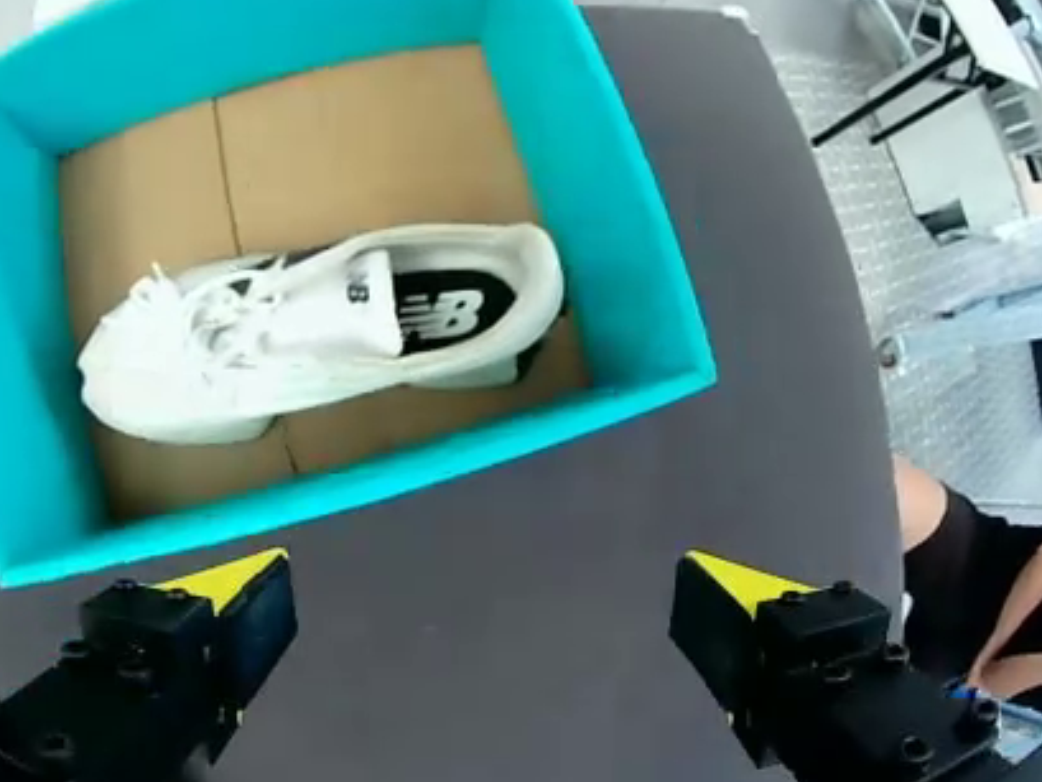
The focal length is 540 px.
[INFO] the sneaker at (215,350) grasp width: 7.3 cm
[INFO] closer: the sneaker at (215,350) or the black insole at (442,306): The sneaker
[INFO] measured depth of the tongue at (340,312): 24.3 cm
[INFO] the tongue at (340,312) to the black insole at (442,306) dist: 7.9 cm
